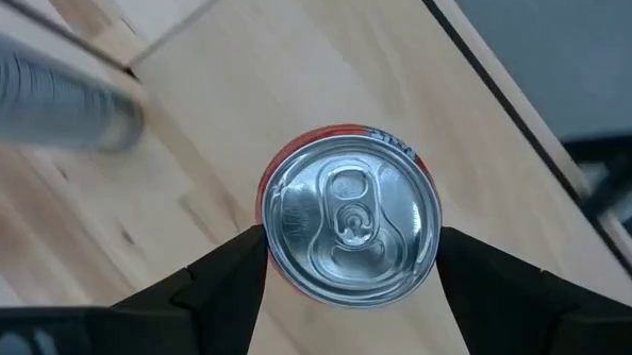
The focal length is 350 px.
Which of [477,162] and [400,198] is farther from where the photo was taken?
[477,162]

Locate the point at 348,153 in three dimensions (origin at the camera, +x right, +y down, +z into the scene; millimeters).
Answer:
(9, -7, 101)

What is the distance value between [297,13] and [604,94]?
3.688 ft

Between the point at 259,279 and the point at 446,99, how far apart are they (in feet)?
0.685

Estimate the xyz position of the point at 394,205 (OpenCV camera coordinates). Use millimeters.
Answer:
(23, 8, 100)

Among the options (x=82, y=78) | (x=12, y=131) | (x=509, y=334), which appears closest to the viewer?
(x=509, y=334)

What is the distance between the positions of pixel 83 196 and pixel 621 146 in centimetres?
45.2

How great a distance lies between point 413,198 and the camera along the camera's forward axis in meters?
0.100

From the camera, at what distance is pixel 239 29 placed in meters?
0.250

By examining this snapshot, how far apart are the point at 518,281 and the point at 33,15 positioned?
393mm

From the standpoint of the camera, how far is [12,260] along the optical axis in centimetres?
29.3

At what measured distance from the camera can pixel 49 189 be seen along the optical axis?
0.294 m

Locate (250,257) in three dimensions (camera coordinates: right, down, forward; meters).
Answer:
(-0.016, 0.020, 0.087)

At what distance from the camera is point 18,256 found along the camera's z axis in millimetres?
293

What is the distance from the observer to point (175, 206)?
0.965 ft

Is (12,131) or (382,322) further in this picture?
(382,322)

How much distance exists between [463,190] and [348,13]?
0.153m

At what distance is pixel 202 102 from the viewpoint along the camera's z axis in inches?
9.82

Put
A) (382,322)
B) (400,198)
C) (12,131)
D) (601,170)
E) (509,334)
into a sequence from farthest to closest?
(601,170)
(382,322)
(12,131)
(400,198)
(509,334)

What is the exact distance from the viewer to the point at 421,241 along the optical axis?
3.95 inches

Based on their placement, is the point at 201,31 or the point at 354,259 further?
the point at 201,31

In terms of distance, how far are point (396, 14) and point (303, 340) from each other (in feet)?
0.886

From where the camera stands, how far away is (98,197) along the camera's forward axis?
0.294 metres
